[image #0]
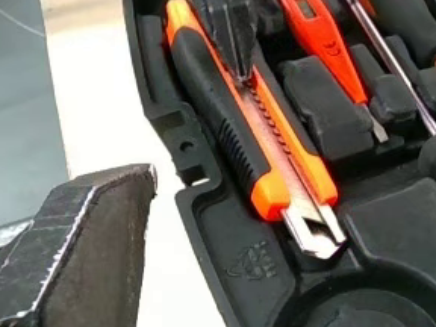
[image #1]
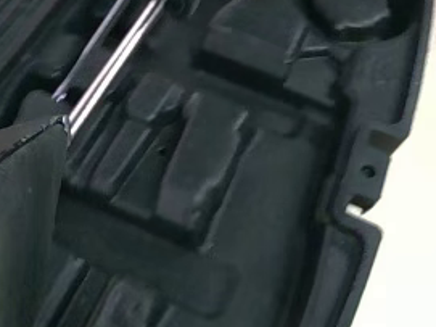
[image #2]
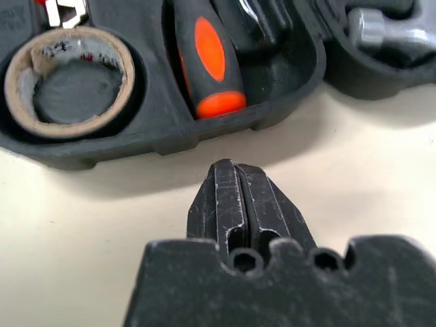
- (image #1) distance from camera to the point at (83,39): 24 centimeters
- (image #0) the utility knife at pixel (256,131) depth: 22 centimeters
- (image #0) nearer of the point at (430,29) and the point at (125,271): the point at (125,271)
